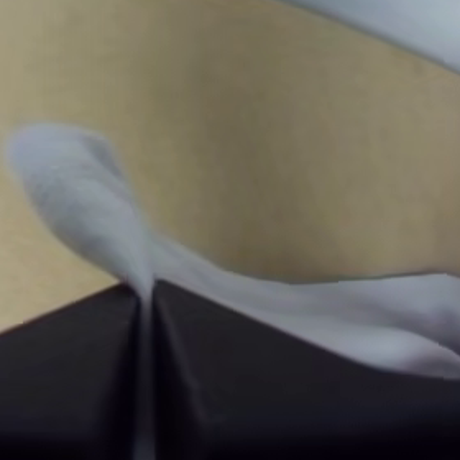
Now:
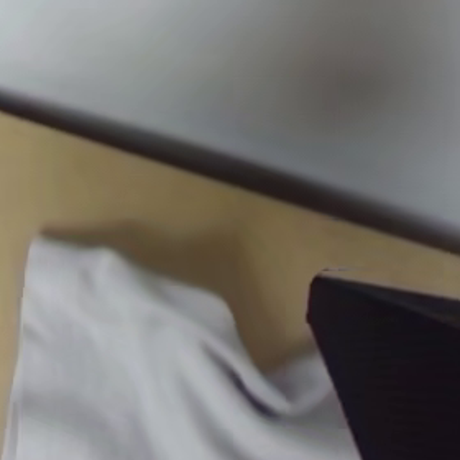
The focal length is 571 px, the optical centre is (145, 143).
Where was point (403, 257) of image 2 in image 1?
[254, 3]
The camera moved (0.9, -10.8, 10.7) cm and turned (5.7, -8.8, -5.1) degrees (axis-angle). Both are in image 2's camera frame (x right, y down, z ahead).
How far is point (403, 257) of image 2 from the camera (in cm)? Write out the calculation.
Match in image 1: (254, 3)
Lens distortion: too large to triangulate
Depth ≈ 26.7 cm
